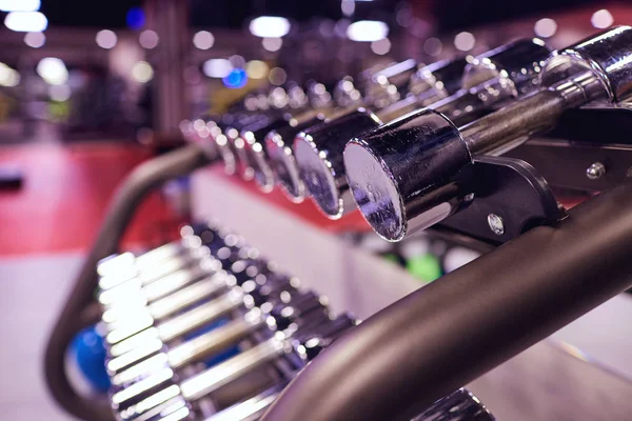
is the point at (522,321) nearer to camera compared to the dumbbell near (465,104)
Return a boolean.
True

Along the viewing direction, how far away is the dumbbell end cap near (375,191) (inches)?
Its depth is about 21.7 inches.

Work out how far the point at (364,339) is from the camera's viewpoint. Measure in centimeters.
Looks like 48.9 centimeters.

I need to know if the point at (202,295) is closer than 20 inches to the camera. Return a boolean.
False

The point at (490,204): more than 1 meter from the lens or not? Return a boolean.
False

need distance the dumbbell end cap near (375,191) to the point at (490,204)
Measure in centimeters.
7.3 centimeters

